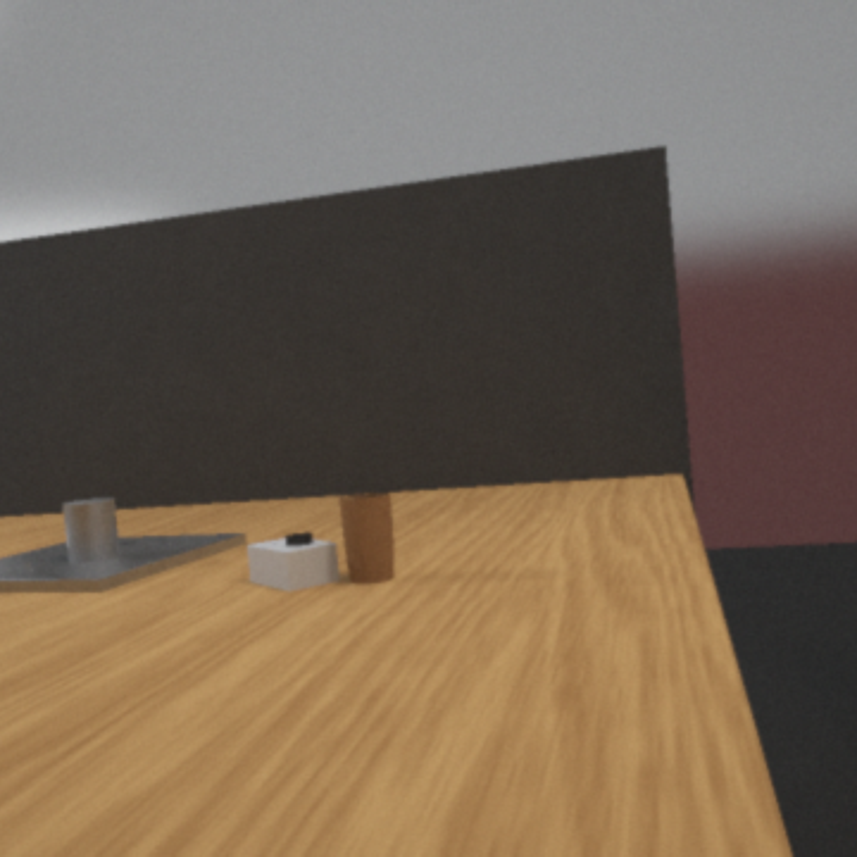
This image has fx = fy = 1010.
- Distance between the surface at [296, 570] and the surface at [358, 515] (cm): 5.8 centimeters
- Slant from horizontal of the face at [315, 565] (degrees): 90°
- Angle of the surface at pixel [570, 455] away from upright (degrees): 0°
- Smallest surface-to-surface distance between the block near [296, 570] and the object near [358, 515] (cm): 0.7 centimeters
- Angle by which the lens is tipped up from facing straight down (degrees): 88°
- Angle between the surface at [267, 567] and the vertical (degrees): 0°
